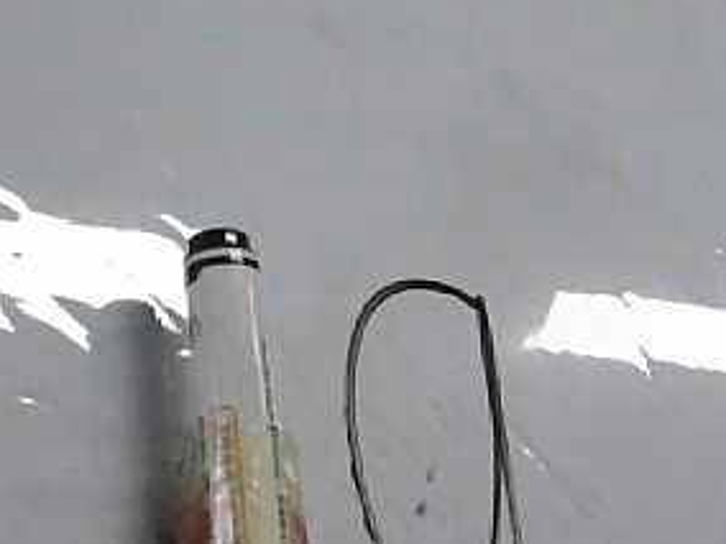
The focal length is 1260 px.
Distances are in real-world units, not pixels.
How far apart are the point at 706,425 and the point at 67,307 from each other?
7.89 inches

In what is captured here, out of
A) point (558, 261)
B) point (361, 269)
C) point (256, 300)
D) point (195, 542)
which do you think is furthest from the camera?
point (558, 261)

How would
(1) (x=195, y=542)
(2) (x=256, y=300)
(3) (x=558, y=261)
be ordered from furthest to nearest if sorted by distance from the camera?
(3) (x=558, y=261) > (2) (x=256, y=300) > (1) (x=195, y=542)

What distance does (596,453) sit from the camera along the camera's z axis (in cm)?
33.6

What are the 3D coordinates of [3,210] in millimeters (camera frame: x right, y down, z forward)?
(-71, -12, 262)

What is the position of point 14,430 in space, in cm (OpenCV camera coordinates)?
(-6.5, 3.0, 24.3)

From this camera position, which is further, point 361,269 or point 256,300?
point 361,269

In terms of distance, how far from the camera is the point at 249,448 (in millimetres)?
256

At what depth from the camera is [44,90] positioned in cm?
28.0

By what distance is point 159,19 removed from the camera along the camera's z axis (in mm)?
308

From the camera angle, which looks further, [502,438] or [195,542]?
[502,438]

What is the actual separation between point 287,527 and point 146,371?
0.04 metres

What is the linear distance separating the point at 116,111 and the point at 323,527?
4.05 inches

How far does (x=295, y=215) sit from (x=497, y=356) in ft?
0.22

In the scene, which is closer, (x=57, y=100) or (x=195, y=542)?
(x=195, y=542)

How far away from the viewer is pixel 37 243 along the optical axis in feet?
0.86

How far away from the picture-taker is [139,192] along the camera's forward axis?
28.4 cm

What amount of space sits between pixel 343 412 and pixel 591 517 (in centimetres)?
7.9

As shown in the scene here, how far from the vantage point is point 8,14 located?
0.28m

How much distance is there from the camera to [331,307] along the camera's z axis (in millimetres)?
301

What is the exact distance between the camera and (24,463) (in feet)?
0.79

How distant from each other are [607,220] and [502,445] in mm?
99

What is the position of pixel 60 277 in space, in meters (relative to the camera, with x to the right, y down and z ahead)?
(-0.061, 0.001, 0.263)
